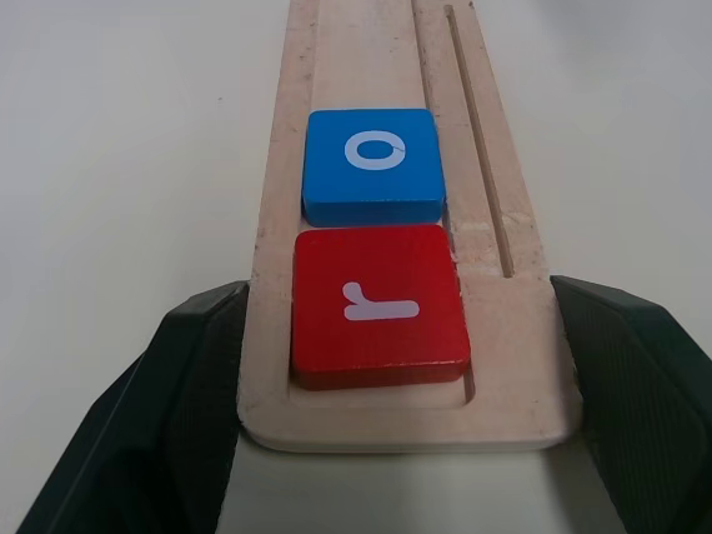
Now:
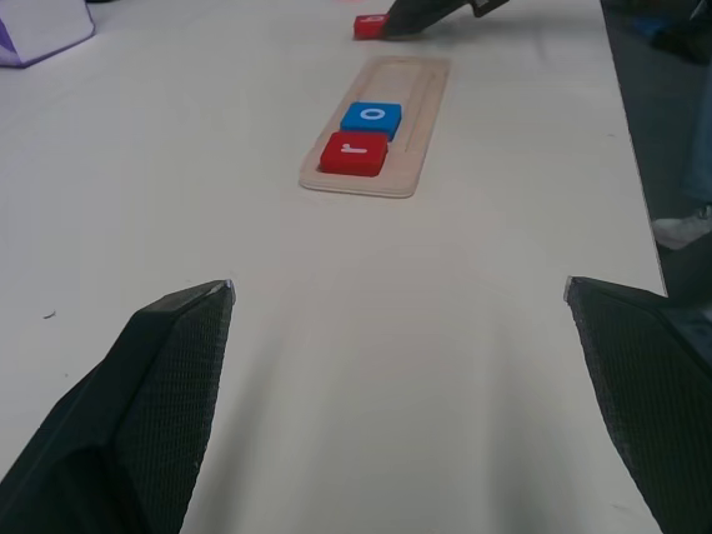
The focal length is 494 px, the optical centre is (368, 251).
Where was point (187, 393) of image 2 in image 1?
on the gripper
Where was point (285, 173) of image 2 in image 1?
hidden
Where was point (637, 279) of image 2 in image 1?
out of view
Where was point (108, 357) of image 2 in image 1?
on the gripper
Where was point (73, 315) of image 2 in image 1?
out of view
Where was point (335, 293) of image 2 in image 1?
out of view
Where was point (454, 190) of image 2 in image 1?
hidden
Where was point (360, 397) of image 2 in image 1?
out of view
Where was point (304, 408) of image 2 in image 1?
out of view
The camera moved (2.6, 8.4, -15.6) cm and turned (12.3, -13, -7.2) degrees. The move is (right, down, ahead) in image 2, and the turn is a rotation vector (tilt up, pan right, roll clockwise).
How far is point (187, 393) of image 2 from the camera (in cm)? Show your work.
In image 1: it moves with the camera, so can't triangulate
Depth by eye ≈ 7.7 cm
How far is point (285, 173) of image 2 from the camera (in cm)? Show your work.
In image 1: hidden, so can't triangulate
Depth by eye ≈ 25.2 cm
